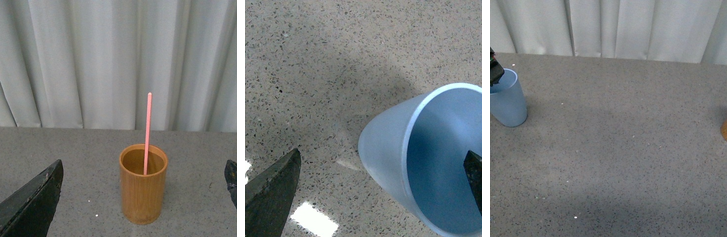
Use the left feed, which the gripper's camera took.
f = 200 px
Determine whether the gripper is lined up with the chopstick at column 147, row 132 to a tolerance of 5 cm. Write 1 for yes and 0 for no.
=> 0
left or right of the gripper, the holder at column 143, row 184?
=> right
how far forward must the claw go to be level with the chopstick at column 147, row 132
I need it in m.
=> 0.225 m
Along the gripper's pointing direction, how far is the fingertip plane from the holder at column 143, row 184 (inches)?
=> 5.6 in
